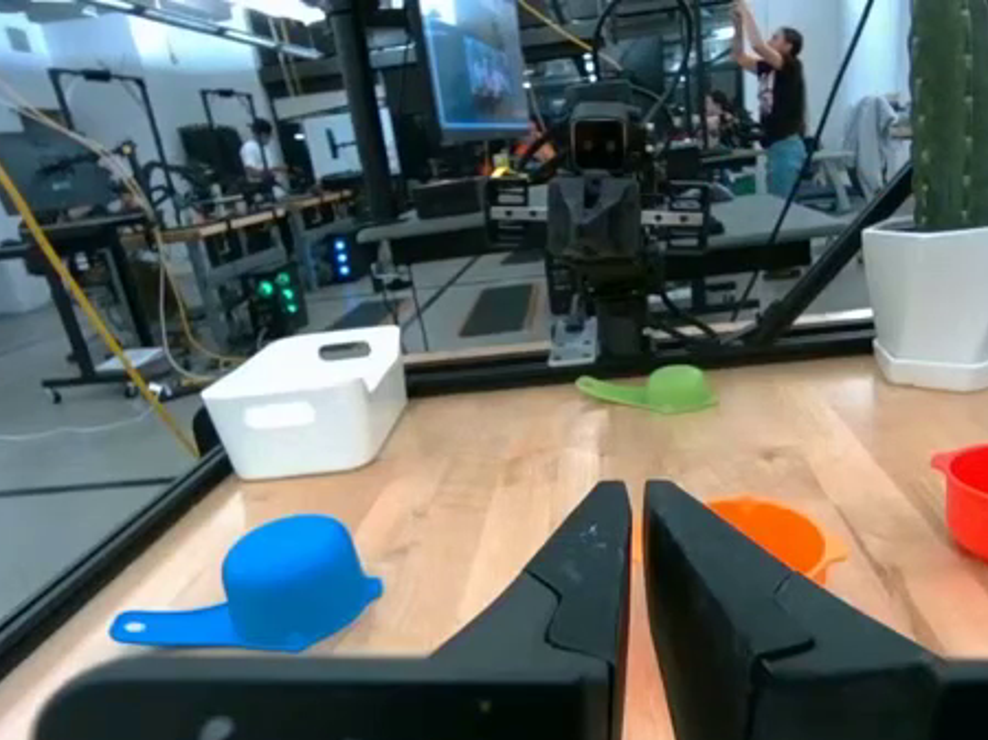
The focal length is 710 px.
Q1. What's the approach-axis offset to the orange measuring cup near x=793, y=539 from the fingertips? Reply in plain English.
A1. About 0.211 meters along the axis.

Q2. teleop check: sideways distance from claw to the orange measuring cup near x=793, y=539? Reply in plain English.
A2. Roughly 0.100 meters right.

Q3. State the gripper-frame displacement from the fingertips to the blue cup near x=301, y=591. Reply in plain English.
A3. 0.156 meters left, 0.172 meters down and 0.230 meters forward in the gripper frame.

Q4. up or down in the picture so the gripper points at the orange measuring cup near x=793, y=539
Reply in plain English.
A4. Camera frame says down.

